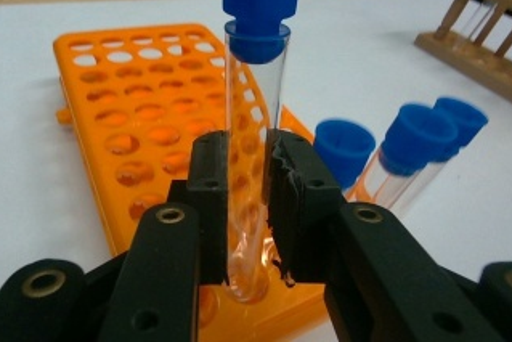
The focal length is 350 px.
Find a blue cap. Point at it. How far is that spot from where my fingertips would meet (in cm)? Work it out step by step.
Where the fingertips would meet: pixel (245, 173), depth ≈ 11.4 cm
Blue cap: pixel (421, 132), depth ≈ 9.6 cm
Forward = object depth - fingertip depth = 9.6 - 11.4 = -1.8 cm
Right of the fingertips ≈ 4.8 cm
Down from the fingertips ≈ -1.2 cm
Total distance = sqrt(forward^2 + right^2 + down^2) = sqrt((-1.8)^2 + 4.8^2 + (-1.2)^2) = 5.3 cm
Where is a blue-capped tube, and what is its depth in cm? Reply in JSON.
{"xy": [264, 39], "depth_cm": 6.7}
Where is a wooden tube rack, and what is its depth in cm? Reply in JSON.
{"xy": [506, 76], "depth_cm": 38.4}
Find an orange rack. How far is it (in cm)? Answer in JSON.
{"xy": [143, 73], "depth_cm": 23.5}
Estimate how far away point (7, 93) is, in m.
0.28
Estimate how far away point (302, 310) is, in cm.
13.1
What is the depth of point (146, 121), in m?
0.20
